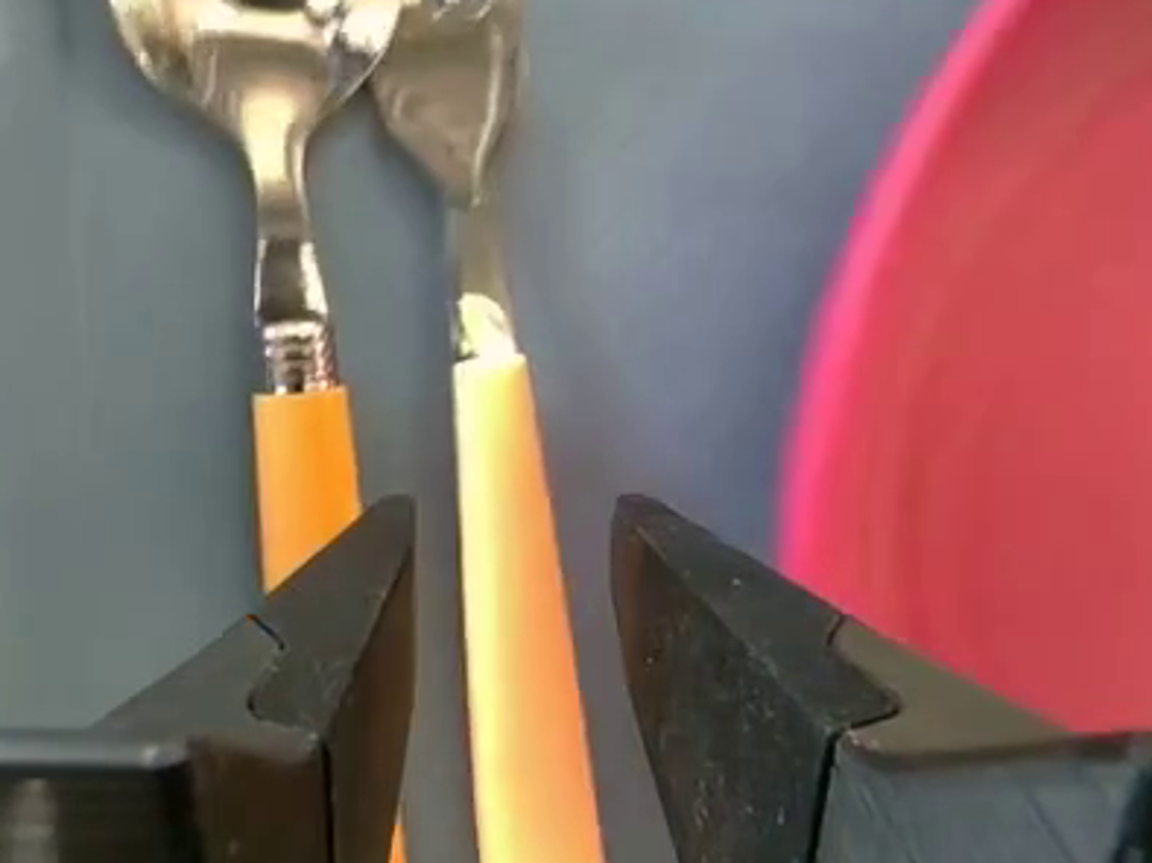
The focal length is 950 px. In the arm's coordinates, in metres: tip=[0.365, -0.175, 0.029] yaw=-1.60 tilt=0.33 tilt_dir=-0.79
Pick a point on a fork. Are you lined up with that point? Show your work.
Fork: at (492, 370)
Where the gripper would land: (476, 498)
Error right in the picture: about 0.004 m
Error up in the picture: about 0.017 m
Picture right, in the arm's axes = (cos(yaw), sin(yaw)) = (cos(-1.60), sin(-1.60)) = (-0.029, -1.000)
Picture up, in the arm's axes = (-sin(yaw), cos(yaw)) = (1.000, -0.029)
Move = error right * picture right + error up * picture up = 0.004 * (-0.029, -1.000) + 0.017 * (1.000, -0.029) = (0.017, -0.004) m
Goal = tip + move = (0.365, -0.175) + (0.017, -0.004) = (0.382, -0.179) m
Length of the move = sqrt(0.017^2 + (-0.004)^2) = 0.017 m
Lined up (within 0.02 m)? 0.017 < 0.02, so yes
